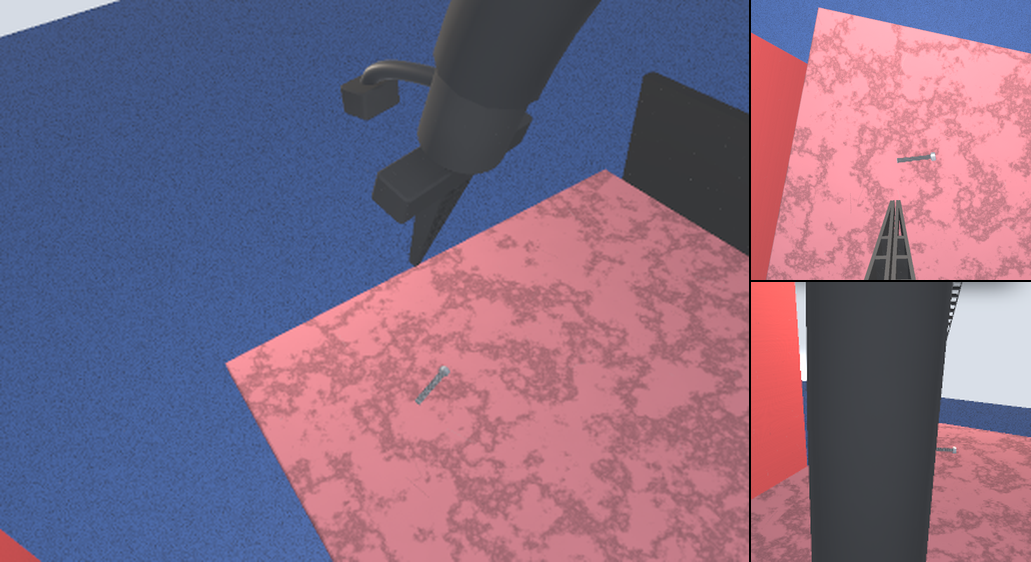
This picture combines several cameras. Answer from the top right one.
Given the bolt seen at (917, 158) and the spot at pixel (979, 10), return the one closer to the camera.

bolt seen at (917, 158)

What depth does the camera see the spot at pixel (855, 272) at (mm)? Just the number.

364

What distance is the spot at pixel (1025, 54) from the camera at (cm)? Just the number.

31.5

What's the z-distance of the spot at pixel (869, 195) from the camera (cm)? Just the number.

35.4

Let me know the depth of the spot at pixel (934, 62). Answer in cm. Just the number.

33.1

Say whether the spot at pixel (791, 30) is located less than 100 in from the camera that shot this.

Yes.

